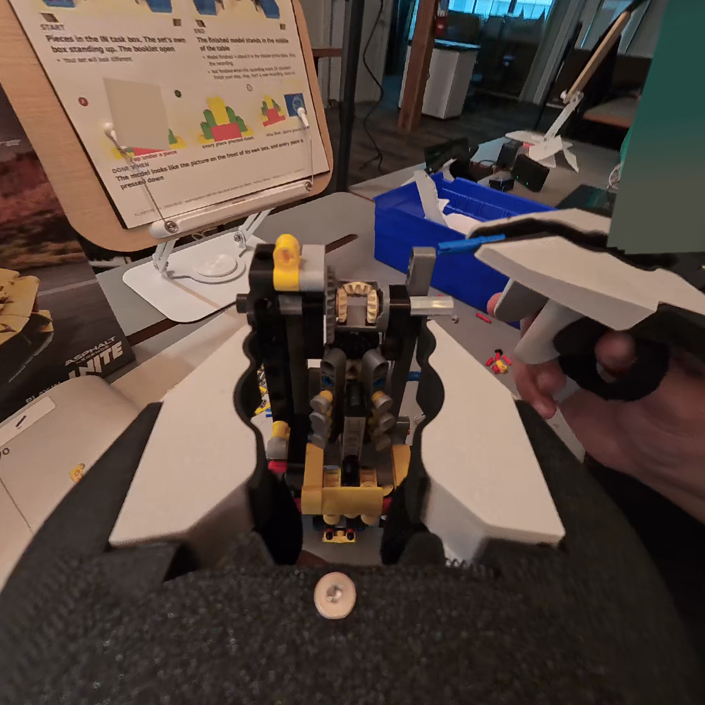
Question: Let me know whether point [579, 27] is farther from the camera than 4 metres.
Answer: Yep.

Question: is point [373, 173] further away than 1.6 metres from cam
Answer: Yep.

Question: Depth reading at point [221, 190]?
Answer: Around 0.39 metres.

